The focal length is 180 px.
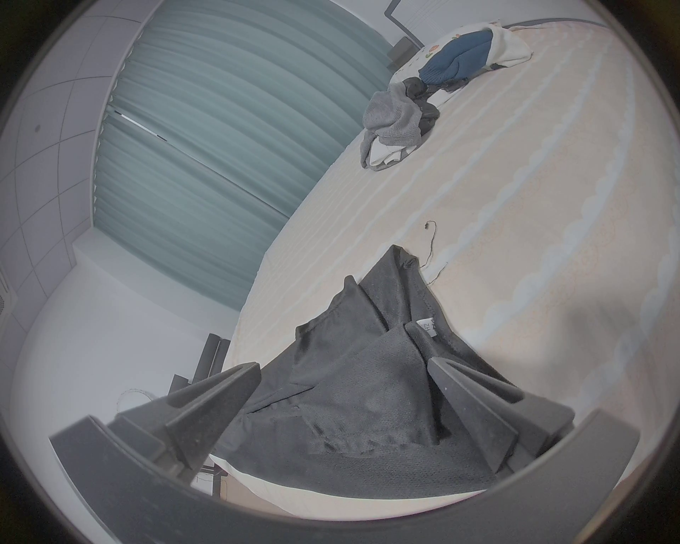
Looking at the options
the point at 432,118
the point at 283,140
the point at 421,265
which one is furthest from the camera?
the point at 283,140

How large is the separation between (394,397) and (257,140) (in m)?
1.696

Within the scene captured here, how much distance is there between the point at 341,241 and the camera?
0.359 metres

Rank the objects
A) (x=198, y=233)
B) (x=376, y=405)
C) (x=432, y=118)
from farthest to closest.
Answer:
(x=198, y=233) → (x=432, y=118) → (x=376, y=405)

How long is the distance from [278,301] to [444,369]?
1.598 feet

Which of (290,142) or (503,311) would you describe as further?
(290,142)

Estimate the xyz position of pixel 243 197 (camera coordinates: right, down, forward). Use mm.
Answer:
(-858, -668, 1457)

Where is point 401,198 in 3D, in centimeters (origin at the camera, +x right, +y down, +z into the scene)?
(9.5, -11.5, 26.3)

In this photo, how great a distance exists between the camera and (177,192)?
131.4 cm

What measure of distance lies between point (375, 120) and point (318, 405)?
0.519m

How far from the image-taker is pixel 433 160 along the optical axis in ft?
0.784

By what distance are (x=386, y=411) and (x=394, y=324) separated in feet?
0.241

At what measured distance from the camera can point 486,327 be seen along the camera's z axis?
0.104 m

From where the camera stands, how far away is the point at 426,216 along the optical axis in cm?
20.2

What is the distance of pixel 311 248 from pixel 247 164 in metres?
1.333

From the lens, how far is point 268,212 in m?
1.567

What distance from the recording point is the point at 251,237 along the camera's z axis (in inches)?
67.49

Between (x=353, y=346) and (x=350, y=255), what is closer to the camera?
(x=353, y=346)

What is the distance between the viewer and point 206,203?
4.704 ft

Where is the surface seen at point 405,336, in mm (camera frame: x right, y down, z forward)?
(51, 50, 135)

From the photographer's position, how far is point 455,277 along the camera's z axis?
141mm

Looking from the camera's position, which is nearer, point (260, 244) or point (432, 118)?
point (432, 118)

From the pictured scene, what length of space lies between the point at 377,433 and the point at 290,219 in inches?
52.23
